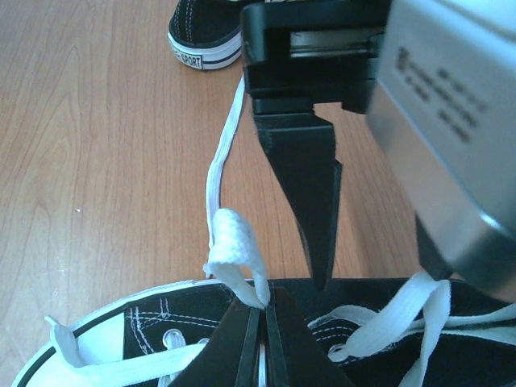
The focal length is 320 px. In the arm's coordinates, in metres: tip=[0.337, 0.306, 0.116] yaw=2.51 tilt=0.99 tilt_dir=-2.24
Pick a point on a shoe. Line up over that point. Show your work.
Shoe: pixel (203, 26)
Going straight down, the gripper lands at: (261, 304)
Offset right in the picture ≈ -0.047 m
Offset up in the picture ≈ 0.229 m
Picture right, in the arm's axes = (cos(yaw), sin(yaw)) = (cos(2.51), sin(2.51)) = (-0.807, 0.590)
Picture up, in the arm's axes = (-sin(yaw), cos(yaw)) = (-0.590, -0.807)
Move = offset right * picture right + offset up * picture up = -0.047 * (-0.807, 0.590) + 0.229 * (-0.590, -0.807) = (-0.097, -0.213) m
Goal = tip + move = (0.337, 0.306) + (-0.097, -0.213) = (0.240, 0.093) m
Distance to move = sqrt((-0.097)^2 + (-0.213)^2) = 0.234 m
Lined up to begin with (within 0.02 m)? 0.234 >= 0.02, so no
